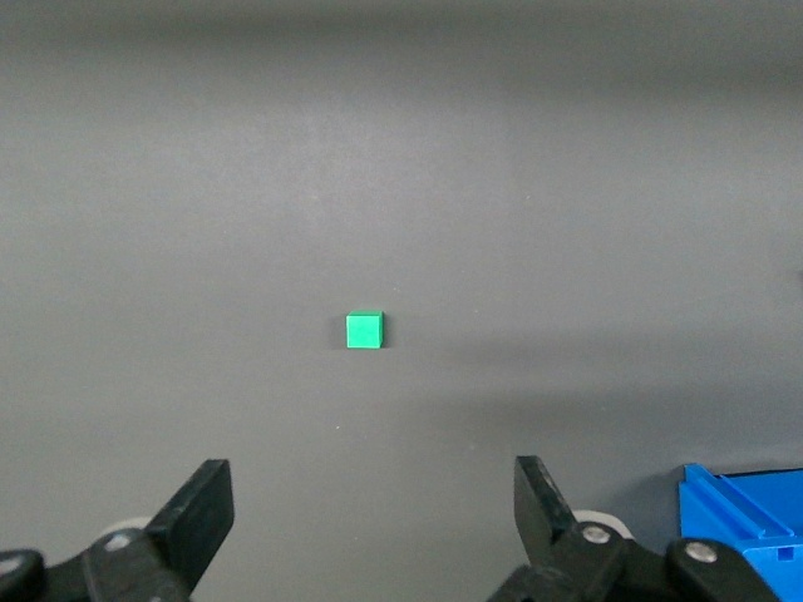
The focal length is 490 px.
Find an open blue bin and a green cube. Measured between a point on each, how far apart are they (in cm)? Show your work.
Open blue bin: at (740, 528), depth ≈ 45.2 cm
Green cube: at (365, 329), depth ≈ 53.2 cm
Offset across the image ≈ 40.2 cm
Depth offset = 53.2 - 45.2 = 8.0 cm
Straight-line distance = √(offset across the image² + depth offset²) = √(40.2² + 8.0²) = 41.0 cm
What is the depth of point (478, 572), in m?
0.589
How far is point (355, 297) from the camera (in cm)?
55.2
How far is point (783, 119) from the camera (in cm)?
50.8
